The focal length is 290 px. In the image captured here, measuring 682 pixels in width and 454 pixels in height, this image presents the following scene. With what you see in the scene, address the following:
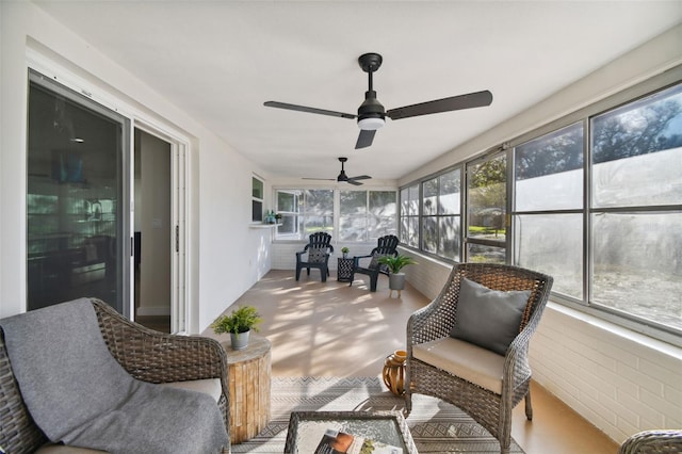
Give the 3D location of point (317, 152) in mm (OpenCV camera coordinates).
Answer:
(-371, -1145, 4523)

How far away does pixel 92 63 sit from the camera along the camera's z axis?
5.79 feet

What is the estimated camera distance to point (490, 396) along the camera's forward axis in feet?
5.10

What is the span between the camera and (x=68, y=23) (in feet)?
5.12

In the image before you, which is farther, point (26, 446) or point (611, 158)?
point (611, 158)

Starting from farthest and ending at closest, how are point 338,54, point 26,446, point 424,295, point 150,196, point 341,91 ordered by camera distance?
point 424,295, point 150,196, point 341,91, point 338,54, point 26,446

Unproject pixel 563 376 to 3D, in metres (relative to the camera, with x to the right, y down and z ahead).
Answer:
(1.58, 1.07, 2.09)

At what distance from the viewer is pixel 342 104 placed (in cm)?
260

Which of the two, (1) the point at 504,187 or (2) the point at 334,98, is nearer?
(2) the point at 334,98

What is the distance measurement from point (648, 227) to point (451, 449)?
1.71 meters

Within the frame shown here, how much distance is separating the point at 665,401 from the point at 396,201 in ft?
20.4

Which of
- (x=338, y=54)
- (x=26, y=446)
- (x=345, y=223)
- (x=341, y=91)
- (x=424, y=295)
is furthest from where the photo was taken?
(x=345, y=223)

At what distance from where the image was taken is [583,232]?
7.02 feet

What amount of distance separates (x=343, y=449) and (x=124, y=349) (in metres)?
1.13

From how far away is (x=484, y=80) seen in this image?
6.91 ft

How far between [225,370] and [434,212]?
174 inches

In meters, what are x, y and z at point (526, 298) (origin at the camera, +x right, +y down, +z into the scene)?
(1.14, 0.44, 1.79)

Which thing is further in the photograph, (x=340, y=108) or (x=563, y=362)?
(x=340, y=108)

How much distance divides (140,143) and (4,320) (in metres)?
3.41

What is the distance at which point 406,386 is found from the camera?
1883 mm

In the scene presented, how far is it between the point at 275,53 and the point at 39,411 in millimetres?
2001

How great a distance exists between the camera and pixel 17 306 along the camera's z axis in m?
1.34

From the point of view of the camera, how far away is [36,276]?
60.1 inches
